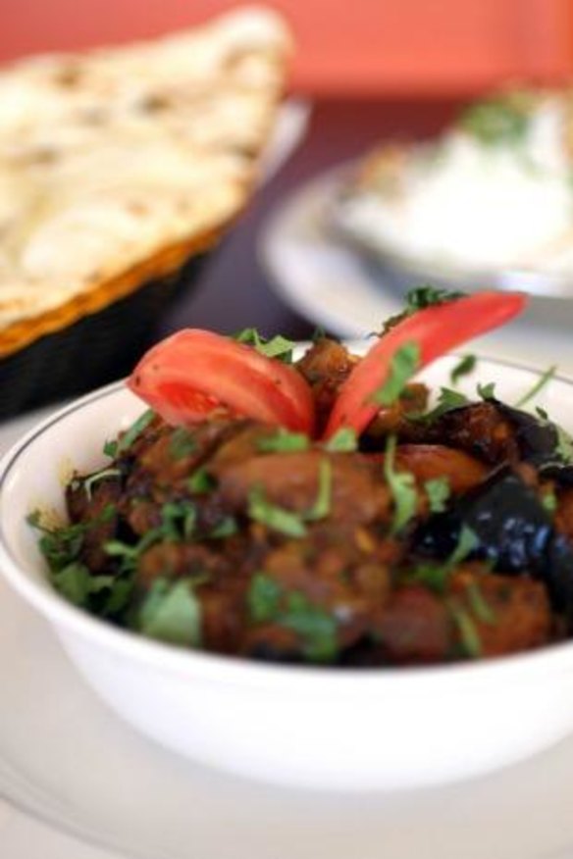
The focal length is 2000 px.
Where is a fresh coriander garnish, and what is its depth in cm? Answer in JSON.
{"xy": [399, 489], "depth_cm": 44.0}
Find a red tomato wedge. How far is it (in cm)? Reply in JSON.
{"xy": [429, 341], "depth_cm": 45.6}
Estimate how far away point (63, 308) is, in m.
0.600
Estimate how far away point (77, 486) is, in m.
0.493
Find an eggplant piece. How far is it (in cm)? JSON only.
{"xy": [499, 434], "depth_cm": 48.3}
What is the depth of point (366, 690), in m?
0.408
